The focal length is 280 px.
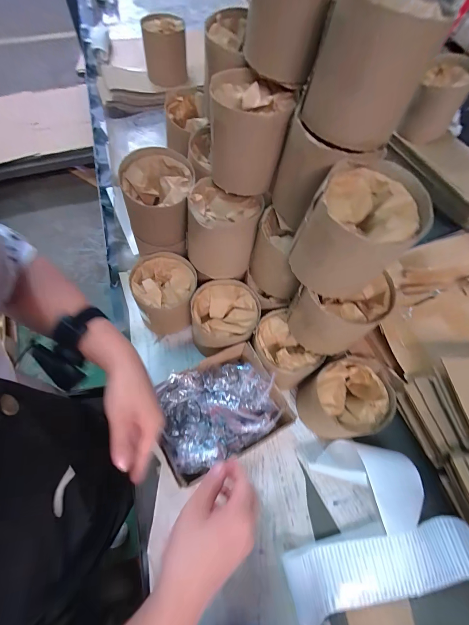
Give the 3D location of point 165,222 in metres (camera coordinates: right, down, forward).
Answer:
(-0.118, -0.147, 0.494)

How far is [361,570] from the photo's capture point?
396mm

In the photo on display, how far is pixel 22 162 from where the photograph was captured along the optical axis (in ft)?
5.451

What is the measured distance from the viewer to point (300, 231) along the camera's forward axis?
0.379 m

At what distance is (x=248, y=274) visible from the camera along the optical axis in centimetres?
52.6

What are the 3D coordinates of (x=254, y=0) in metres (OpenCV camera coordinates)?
(0.023, -0.384, 0.400)

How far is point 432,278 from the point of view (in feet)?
1.810

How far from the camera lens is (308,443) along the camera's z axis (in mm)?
494

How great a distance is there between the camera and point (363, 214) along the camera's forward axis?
0.348 metres

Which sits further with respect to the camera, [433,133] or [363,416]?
[433,133]

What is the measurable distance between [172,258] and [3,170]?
6.233ft

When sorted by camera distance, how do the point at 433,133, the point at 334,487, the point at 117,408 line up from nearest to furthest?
the point at 117,408 → the point at 334,487 → the point at 433,133

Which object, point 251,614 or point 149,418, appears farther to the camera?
point 251,614

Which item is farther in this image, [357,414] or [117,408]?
[357,414]

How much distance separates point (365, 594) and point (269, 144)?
65.9cm

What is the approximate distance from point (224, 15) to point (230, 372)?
555 mm

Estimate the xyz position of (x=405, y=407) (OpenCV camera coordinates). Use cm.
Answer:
(29.9, 17.2, 50.5)

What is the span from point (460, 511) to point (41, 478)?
567 millimetres

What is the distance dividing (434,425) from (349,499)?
18.5cm

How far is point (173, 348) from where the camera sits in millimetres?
557

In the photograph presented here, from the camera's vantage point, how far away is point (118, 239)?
0.665m

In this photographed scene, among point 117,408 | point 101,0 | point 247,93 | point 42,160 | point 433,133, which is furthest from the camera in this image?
point 42,160

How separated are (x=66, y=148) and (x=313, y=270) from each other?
185.4cm
